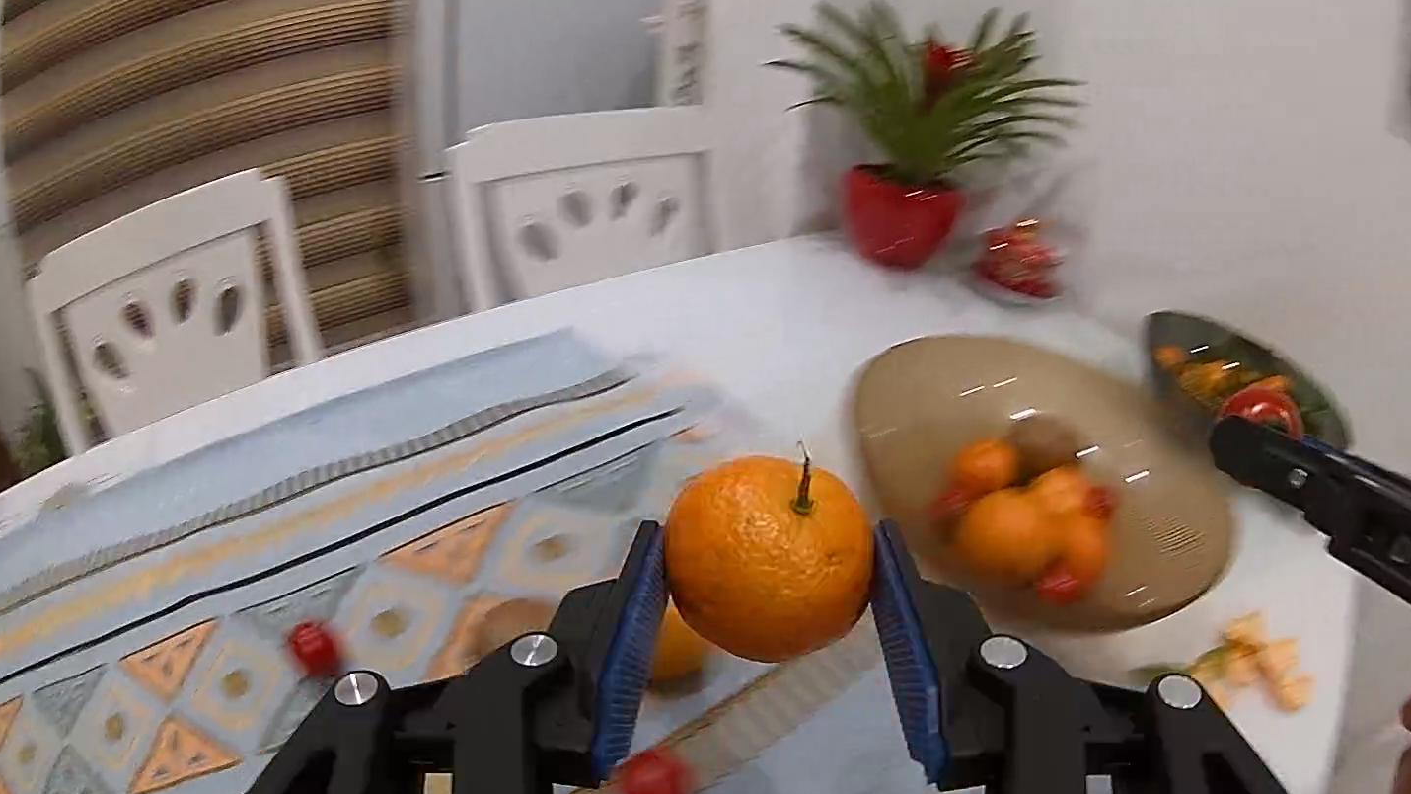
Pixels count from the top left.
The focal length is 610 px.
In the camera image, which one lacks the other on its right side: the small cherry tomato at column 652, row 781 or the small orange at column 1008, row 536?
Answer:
the small orange
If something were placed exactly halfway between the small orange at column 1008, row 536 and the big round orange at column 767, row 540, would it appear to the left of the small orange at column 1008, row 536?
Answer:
yes
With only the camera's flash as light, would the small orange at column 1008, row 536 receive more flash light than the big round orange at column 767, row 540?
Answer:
no
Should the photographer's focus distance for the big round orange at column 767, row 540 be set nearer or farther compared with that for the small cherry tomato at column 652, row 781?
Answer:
nearer
